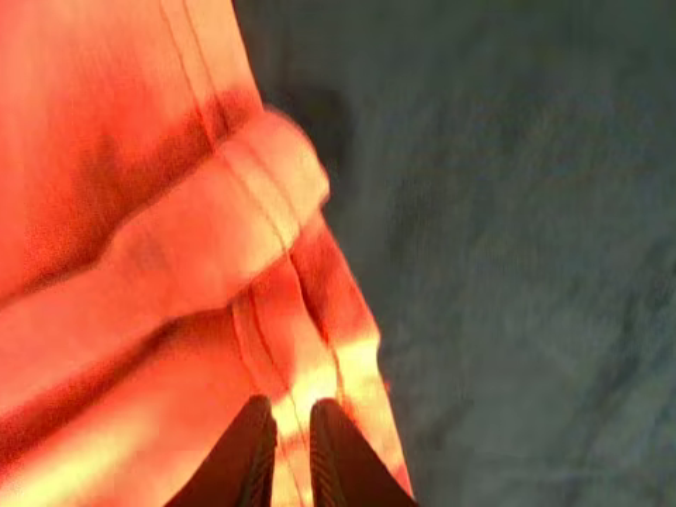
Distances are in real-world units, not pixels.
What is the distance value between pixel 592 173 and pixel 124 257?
0.447 ft

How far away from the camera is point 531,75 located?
140mm

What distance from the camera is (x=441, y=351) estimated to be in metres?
0.148

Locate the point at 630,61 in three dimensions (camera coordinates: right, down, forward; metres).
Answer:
(0.084, -0.056, 0.140)

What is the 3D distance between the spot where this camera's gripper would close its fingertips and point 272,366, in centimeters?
3.3

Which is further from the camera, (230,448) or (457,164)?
(457,164)

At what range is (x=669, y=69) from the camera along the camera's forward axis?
14.1 cm

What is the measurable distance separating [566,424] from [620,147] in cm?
8.6

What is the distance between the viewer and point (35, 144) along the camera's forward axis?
11.7 cm

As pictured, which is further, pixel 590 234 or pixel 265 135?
pixel 590 234

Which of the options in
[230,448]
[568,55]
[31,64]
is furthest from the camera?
[568,55]

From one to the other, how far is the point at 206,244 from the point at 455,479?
110 millimetres

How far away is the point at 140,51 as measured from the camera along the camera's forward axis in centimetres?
12.0

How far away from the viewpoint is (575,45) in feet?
0.455

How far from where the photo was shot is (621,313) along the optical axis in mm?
148

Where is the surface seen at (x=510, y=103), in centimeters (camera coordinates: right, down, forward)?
(5.1, -4.4, 14.0)

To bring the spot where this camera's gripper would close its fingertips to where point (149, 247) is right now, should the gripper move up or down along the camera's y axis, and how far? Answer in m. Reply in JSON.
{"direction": "up", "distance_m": 0.036}

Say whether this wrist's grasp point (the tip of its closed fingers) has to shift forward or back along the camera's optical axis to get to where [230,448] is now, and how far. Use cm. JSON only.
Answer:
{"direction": "back", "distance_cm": 2.7}

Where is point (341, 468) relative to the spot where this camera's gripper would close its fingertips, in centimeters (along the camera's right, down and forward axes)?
(1.1, -0.5, -3.1)

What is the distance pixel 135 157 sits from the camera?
0.402 ft

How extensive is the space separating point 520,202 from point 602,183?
24mm

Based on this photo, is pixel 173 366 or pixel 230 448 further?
pixel 173 366

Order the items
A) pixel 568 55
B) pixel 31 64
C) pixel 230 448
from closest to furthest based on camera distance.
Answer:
pixel 230 448 < pixel 31 64 < pixel 568 55

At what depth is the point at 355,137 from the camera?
14.0 centimetres

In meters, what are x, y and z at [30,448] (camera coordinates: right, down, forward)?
(-0.084, 0.054, 0.117)

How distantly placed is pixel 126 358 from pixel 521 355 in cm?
11.9

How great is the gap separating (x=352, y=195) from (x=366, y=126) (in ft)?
0.069
